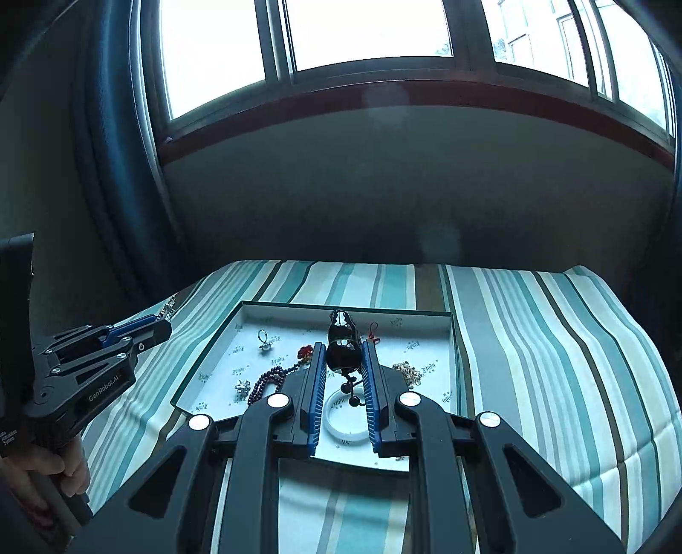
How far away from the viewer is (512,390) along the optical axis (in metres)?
0.25

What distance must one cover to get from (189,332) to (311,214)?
0.48 metres

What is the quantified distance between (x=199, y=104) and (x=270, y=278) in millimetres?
754

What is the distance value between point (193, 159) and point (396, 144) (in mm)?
655

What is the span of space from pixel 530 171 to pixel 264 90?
804mm

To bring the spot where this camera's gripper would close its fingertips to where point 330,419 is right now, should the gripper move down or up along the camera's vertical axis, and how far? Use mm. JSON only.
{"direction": "down", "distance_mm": 110}

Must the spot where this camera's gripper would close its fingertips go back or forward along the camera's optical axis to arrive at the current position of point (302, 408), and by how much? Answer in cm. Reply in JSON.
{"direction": "back", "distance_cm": 5.3}

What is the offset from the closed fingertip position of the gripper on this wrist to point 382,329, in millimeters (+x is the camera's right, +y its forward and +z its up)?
(49, 232, -23)

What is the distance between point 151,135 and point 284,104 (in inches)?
20.59

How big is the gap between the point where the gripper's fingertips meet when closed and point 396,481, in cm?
16.8

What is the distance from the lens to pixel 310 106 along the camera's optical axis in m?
0.56

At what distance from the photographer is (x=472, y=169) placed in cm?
57.1

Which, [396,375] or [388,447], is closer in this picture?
[388,447]

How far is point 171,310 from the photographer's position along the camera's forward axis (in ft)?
1.71

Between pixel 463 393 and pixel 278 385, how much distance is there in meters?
0.22

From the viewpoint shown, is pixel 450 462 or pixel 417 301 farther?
pixel 417 301

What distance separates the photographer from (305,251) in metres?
0.83

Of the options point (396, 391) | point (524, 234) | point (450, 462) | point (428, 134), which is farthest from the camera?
point (524, 234)

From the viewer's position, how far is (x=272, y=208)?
0.76m

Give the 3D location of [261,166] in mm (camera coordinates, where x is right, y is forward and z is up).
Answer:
(-249, 687, 352)

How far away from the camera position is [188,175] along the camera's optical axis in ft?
2.42

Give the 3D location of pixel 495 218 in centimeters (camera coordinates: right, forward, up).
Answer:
(41.4, 63.1, 18.9)

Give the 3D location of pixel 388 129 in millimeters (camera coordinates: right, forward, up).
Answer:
(106, 563, 391)

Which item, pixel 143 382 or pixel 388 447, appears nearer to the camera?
pixel 388 447

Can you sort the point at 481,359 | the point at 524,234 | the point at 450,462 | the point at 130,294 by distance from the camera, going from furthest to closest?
1. the point at 130,294
2. the point at 524,234
3. the point at 481,359
4. the point at 450,462

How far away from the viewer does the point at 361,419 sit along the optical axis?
0.26 m

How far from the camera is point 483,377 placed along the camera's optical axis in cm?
27.5
